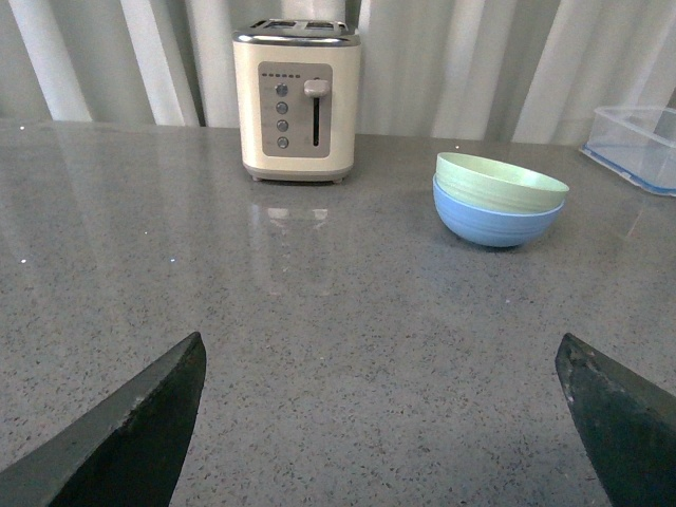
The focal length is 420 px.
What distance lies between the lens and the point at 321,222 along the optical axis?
0.487m

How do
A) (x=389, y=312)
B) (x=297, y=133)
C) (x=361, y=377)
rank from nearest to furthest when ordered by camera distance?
(x=361, y=377), (x=389, y=312), (x=297, y=133)

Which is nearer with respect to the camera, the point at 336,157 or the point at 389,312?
the point at 389,312

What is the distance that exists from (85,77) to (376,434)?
32.47 inches

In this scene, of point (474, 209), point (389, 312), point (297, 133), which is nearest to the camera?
point (389, 312)

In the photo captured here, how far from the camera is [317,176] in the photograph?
0.554m

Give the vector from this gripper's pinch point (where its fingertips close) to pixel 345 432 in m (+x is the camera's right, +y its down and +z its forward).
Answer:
(-0.004, 0.083, 0.153)

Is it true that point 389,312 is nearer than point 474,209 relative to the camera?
Yes

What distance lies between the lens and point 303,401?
0.896 feet

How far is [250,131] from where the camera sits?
0.522m

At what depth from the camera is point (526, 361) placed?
31.0 centimetres

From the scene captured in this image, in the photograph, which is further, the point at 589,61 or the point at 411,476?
the point at 589,61

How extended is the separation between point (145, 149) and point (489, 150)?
0.588 m

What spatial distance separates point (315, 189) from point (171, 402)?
502 millimetres

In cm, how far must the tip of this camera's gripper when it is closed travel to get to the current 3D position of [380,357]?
21.4

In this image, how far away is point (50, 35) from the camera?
709mm

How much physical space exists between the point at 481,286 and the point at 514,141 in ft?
1.692

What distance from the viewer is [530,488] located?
22.8 centimetres

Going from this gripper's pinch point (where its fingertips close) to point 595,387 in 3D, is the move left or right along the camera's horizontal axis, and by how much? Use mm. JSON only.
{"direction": "right", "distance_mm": 44}

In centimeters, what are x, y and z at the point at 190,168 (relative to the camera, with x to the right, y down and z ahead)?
(-21.8, -13.6, 62.5)

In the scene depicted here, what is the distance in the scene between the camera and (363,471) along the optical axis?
0.768 ft

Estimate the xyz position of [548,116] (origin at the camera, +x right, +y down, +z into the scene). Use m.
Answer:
(0.384, -0.260, 0.761)

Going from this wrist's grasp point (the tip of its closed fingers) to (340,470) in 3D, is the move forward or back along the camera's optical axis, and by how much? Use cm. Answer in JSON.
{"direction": "forward", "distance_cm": 13.3}

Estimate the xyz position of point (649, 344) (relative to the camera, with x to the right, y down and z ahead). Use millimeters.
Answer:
(248, 68, 332)

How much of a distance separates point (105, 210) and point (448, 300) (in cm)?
40.6

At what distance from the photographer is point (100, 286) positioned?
1.215 feet
